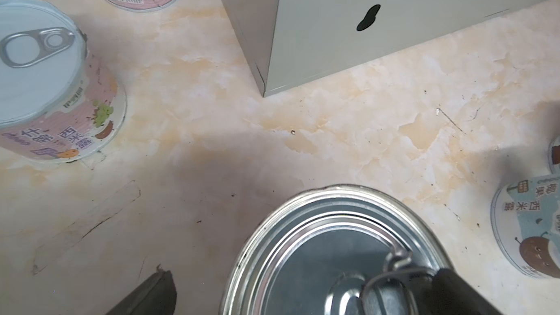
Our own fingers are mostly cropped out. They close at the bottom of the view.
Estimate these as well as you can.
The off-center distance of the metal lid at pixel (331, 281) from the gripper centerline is 1.1 cm right.
